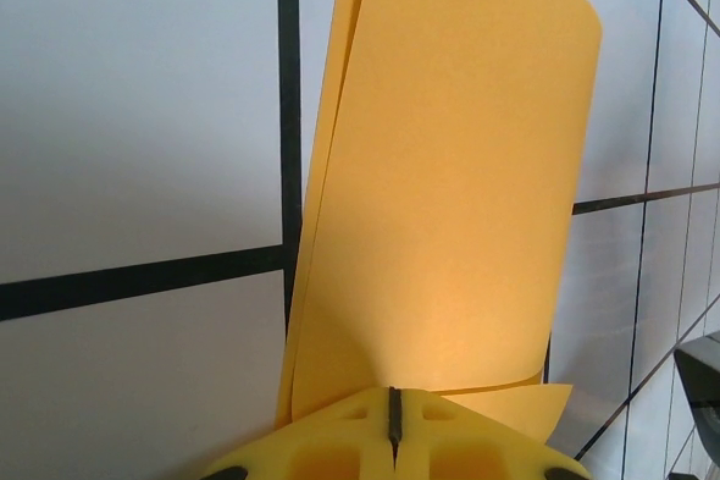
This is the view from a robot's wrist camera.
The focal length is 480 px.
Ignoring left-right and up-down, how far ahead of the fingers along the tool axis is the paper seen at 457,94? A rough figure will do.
Measured along the approach axis, the fingertips are short of the paper seen at 457,94 by 4 cm.

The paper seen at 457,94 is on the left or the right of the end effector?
Relative to the end effector, the paper seen at 457,94 falls on the right.

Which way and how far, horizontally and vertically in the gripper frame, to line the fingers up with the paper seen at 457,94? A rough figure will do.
In the gripper's own frame, pointing the fingers straight at the paper seen at 457,94 calls for a shift of 1 cm right and 5 cm up.

